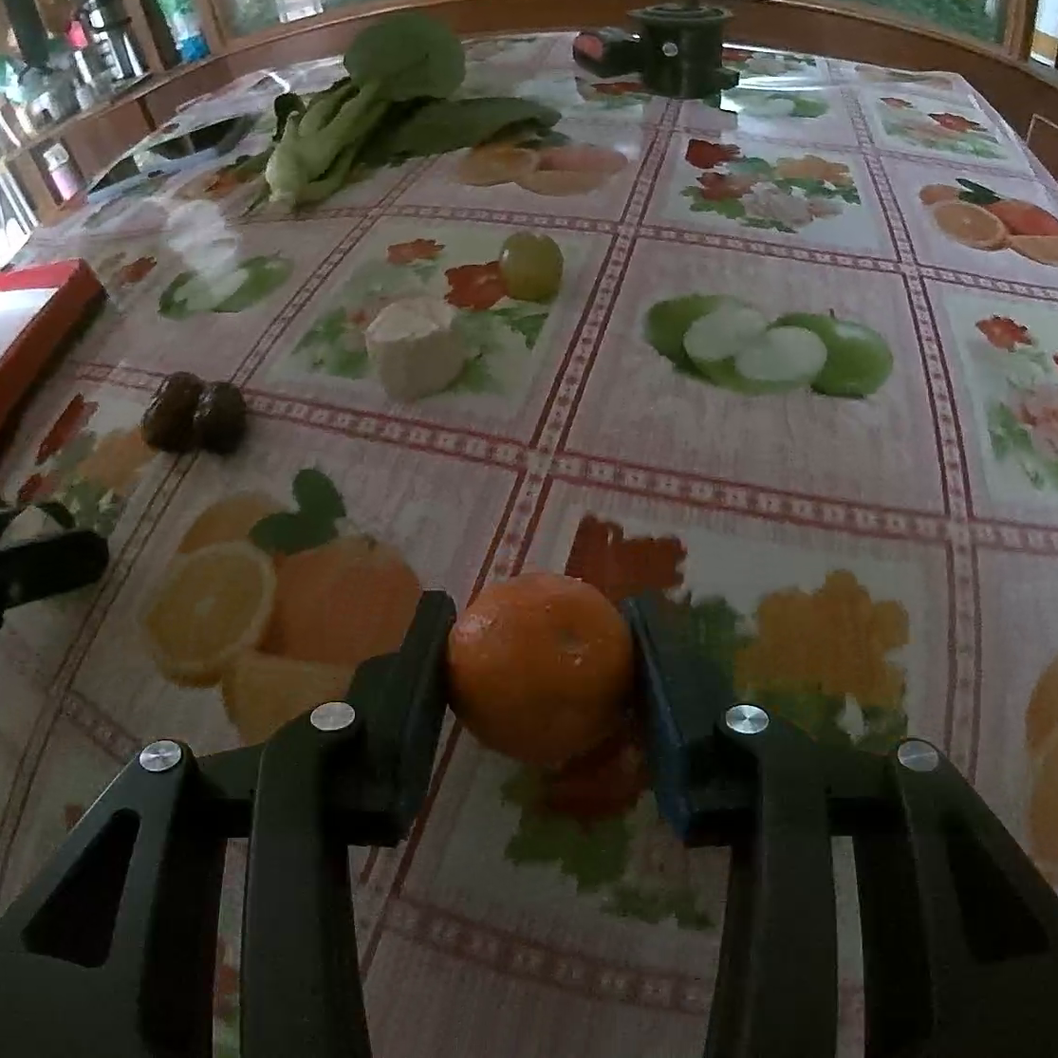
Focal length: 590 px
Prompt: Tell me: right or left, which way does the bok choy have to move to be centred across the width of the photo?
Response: right

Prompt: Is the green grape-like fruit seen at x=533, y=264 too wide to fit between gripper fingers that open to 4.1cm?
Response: nope

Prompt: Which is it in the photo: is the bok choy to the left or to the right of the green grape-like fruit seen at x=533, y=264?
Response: left

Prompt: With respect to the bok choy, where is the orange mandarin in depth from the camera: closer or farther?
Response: closer

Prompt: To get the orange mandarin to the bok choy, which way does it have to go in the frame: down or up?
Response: up

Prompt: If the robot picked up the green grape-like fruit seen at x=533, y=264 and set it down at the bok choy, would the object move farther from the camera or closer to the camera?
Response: farther

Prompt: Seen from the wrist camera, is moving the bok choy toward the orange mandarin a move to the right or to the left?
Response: right

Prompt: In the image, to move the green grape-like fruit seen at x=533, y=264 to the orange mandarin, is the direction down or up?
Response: down

